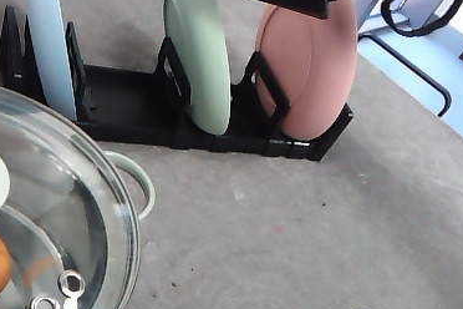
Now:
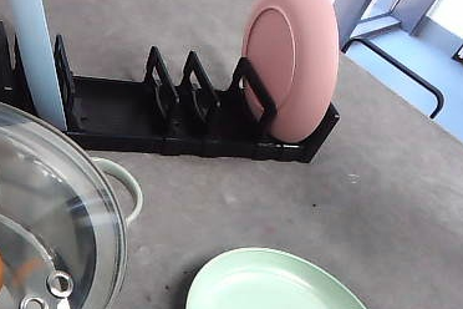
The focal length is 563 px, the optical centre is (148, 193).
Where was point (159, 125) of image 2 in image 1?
[169, 117]
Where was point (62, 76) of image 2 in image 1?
[73, 64]
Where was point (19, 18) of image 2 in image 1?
[32, 3]
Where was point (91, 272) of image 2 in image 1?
[102, 272]
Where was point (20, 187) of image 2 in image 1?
[31, 180]
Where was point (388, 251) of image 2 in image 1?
[397, 254]
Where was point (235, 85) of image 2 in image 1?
[248, 79]
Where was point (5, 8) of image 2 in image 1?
out of view
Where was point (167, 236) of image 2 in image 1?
[174, 232]
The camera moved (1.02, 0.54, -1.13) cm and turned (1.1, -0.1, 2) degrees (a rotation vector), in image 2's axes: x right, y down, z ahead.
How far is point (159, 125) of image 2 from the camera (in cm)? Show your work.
Match in image 1: (169, 117)
Lens distortion: small
Without the rotation = (169, 117) rotated by (-1.1, 0.1, -2) degrees = (167, 127)
Shift in x = 167 - 159 = 8 px, too small to triangulate
Depth ~ 68.7 cm
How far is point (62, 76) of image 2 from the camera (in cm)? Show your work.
Match in image 1: (73, 64)
Lens distortion: small
Without the rotation = (73, 64) rotated by (-1.1, 0.1, -2) degrees = (70, 78)
Shift in x = 70 - 62 = 8 px, too small to triangulate
Depth ~ 62.5 cm
